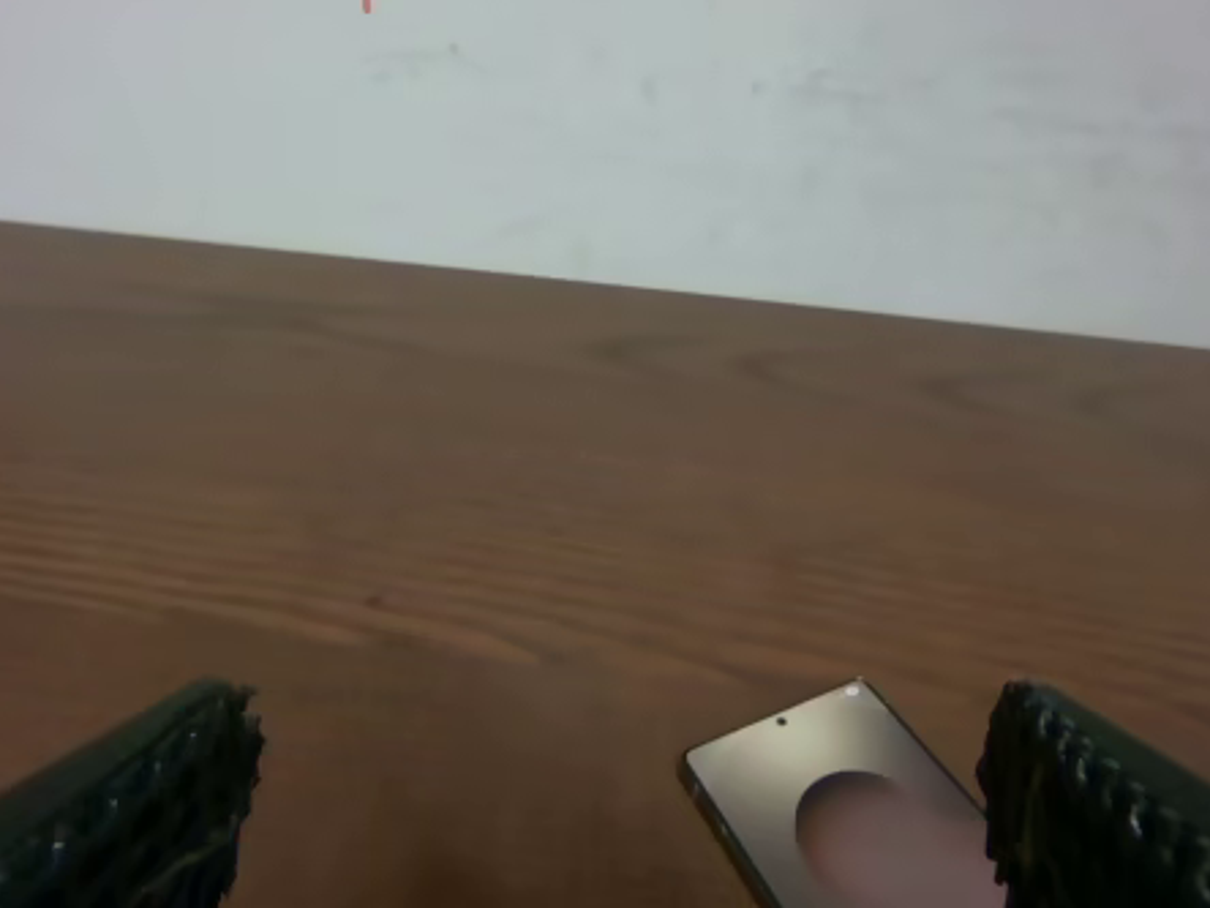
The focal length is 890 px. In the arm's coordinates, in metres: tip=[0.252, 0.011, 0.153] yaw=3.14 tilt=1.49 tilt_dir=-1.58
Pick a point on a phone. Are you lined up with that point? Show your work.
Phone: pixel (843, 816)
Where the gripper would land if it went straight down: below the picture
Gap right in the picture ≈ 0.082 m
Gap up in the picture ≈ 0.106 m
Picture right, in the arm's axes = (cos(yaw), sin(yaw)) = (cos(3.14), sin(3.14)) = (-1.000, 0.002)
Picture up, in the arm's axes = (-sin(yaw), cos(yaw)) = (-0.002, -1.000)
Move = gap right × picture right + gap up × picture up = 0.082 × (-1.000, 0.002) + 0.106 × (-0.002, -1.000) = (-0.082, -0.106) m
New position = tip + move = (0.252, 0.011) + (-0.082, -0.106) = (0.170, -0.095) m
Distance to move = √((-0.082)² + (-0.106)²) = 0.134 m
Lined up (within 0.02 m)? 0.134 ≥ 0.02, so no
